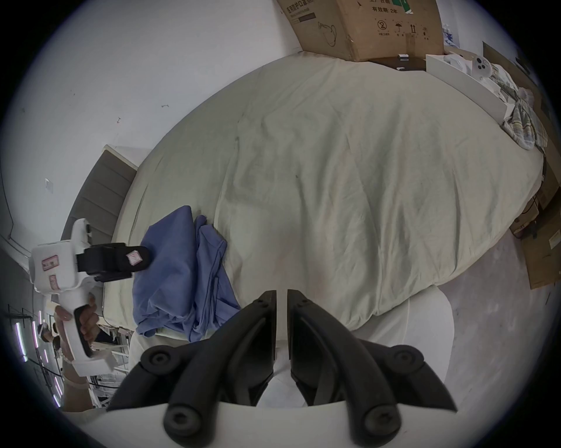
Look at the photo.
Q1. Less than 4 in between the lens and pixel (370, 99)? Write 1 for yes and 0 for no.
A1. 0

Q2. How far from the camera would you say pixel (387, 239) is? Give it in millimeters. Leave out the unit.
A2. 143

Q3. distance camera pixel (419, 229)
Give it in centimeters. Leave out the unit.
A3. 13

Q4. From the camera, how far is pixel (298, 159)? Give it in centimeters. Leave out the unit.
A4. 23

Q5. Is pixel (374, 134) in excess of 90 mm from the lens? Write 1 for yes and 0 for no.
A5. 1

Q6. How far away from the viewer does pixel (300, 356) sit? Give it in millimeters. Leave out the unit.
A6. 74

